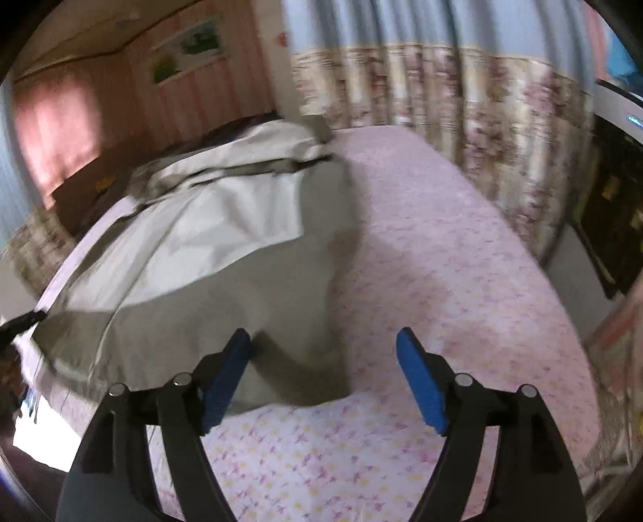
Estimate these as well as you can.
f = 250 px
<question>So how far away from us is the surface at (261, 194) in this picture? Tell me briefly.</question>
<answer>35.5 cm.</answer>
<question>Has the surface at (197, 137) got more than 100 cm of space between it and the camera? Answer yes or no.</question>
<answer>Yes.</answer>
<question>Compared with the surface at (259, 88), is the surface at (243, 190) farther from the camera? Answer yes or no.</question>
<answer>No.</answer>
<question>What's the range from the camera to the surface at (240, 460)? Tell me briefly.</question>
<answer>Close to 11.3 cm.</answer>
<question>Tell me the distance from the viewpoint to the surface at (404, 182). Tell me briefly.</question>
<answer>Roughly 31.6 cm.</answer>
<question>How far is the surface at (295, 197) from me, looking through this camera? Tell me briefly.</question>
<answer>Maybe 32.9 cm.</answer>
